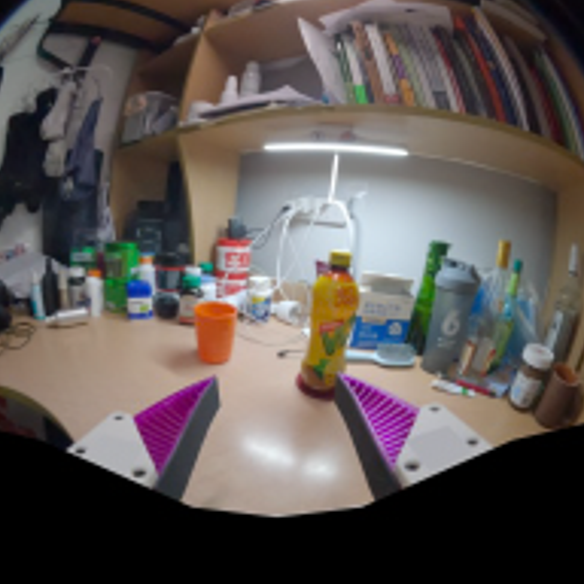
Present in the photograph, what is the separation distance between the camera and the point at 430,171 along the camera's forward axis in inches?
25.15

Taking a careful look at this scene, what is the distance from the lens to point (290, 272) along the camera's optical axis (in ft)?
2.972

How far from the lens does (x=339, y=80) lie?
393 mm

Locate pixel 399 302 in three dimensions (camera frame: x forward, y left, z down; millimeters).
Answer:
(527, -227, 25)

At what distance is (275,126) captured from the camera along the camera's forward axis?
0.472 meters

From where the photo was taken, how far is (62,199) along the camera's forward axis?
531 millimetres

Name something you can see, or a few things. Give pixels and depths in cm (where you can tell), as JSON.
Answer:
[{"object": "green cap", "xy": [193, 284], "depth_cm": 55.0}, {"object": "light wooden desk", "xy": [257, 424], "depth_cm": 31.3}, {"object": "orange cup", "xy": [217, 330], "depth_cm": 41.5}, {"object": "light strip", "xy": [339, 150]}]

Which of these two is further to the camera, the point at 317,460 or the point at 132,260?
the point at 132,260

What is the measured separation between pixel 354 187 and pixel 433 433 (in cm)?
78.6

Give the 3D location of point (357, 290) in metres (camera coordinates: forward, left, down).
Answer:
(0.337, -0.084, -0.001)

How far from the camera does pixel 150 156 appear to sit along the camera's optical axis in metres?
0.783

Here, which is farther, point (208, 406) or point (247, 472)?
point (247, 472)

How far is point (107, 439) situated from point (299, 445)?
264 millimetres

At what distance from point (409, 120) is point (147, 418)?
1.619 feet

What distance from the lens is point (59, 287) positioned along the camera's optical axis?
17.23 inches

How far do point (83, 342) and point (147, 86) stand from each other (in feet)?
3.006

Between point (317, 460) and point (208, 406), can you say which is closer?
point (208, 406)

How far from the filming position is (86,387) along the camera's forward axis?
0.941ft
